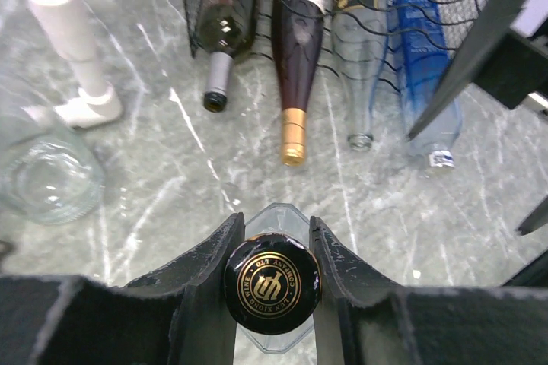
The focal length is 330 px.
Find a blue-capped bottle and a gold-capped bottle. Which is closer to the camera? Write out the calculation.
Blue-capped bottle: at (421, 55), depth ≈ 45.2 cm
Gold-capped bottle: at (271, 281), depth ≈ 10.3 cm
Depths: 10.3 < 45.2
Answer: gold-capped bottle
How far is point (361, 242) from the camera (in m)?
0.415
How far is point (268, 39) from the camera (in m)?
0.491
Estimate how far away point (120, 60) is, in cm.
42.6
